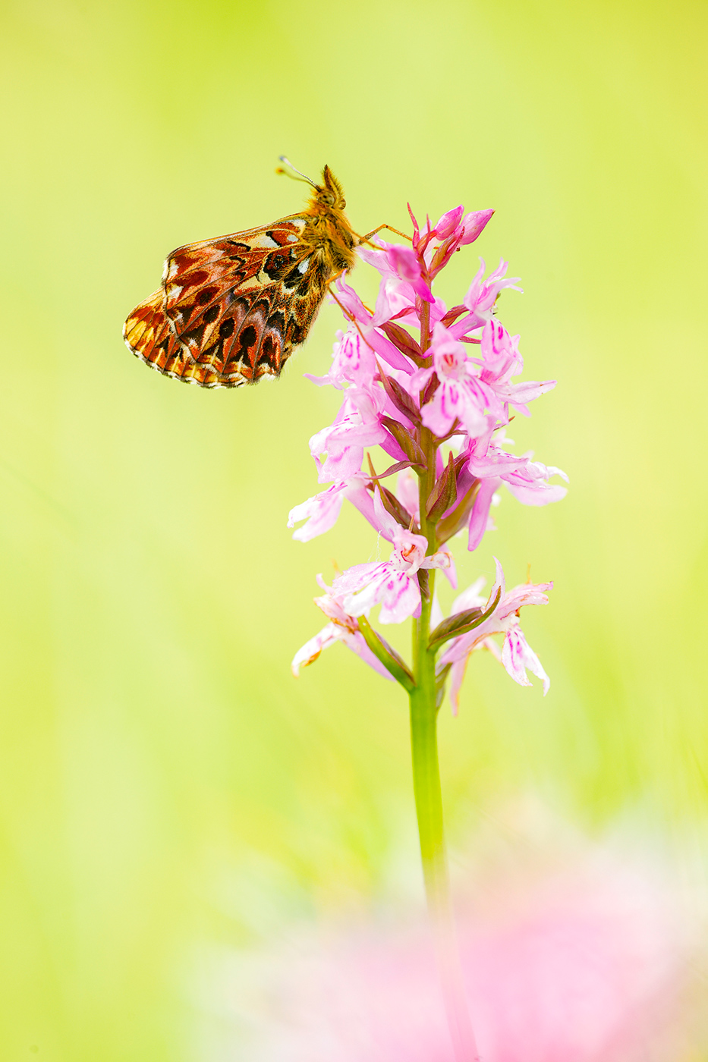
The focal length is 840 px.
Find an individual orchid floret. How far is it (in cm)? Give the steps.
Location: (496, 626)
Edge pixels: (453, 713), (527, 583)
Size in pixels = sqrt((527 - 453)**2 + (713 - 583)**2) = 150 px
True size ~ 1.3 cm
Distance = focal length * true size / size in pixels = 840 * 1.3 / 150 = 7.3 cm
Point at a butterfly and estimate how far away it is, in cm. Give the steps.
Location: (244, 294)
Edge pixels: (149, 364), (347, 220)
Size in pixels = sqrt((347 - 149)**2 + (364 - 220)**2) = 245 px
True size ~ 2.5 cm
Distance = focal length * true size / size in pixels = 840 * 2.5 / 245 = 8.6 cm
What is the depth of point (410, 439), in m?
0.067
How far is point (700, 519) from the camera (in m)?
0.121
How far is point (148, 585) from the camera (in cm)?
12.3
